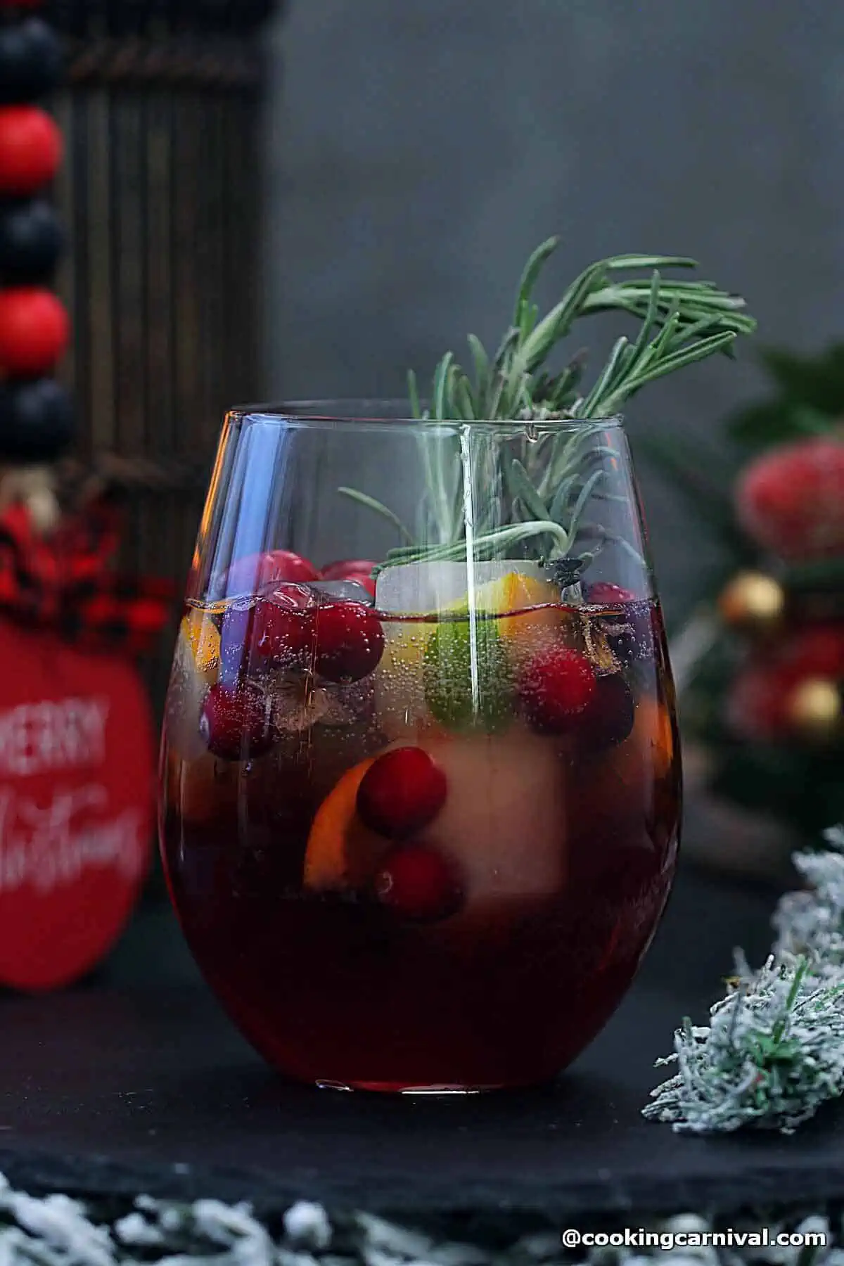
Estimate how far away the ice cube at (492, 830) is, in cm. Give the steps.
Edge pixels: (493, 733), (492, 905)
True size ≈ 2.8 cm
Size in pixels = sqrt((493 - 492)^2 + (905 - 733)^2) = 172 px
Focal length ≈ 3560 px
Distance from the camera = focal length * true size / size in pixels = 3560 * 2.8 / 172 = 58.0 cm
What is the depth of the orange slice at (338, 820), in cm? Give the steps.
Edge pixels: (358, 763), (358, 887)
True size ≈ 2.0 cm
Size in pixels = 887 - 763 = 124 px
Distance from the camera = focal length * true size / size in pixels = 3560 * 2.0 / 124 = 57.4 cm
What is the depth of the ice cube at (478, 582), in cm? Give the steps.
Edge pixels: (375, 591), (552, 584)
True size ≈ 2.9 cm
Size in pixels = sqrt((552 - 375)^2 + (591 - 584)^2) = 177 px
Distance from the camera = focal length * true size / size in pixels = 3560 * 2.9 / 177 = 58.3 cm
